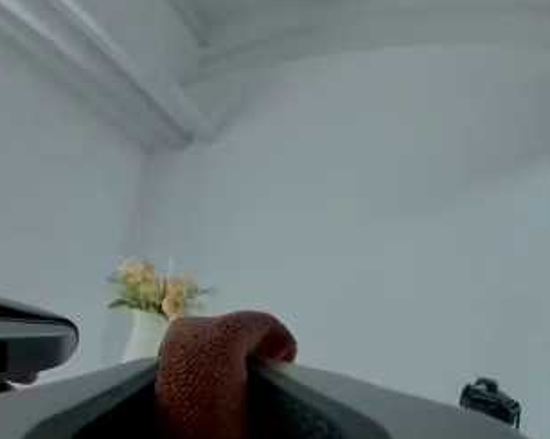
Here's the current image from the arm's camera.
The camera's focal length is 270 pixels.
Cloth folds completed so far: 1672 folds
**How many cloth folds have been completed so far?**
1672 folds

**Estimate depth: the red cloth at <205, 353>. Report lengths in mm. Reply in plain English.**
Depth: 87 millimeters.

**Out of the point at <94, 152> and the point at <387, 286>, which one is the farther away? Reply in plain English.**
The point at <94, 152>.

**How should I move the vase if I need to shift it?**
Hold it steady by its body and keep it upright so the flowers don't spill out.

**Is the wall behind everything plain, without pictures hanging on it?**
Yes, it's bare

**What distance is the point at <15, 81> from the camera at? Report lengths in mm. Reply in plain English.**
784 millimeters, roughly.

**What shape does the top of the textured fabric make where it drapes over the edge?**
A rounded hump

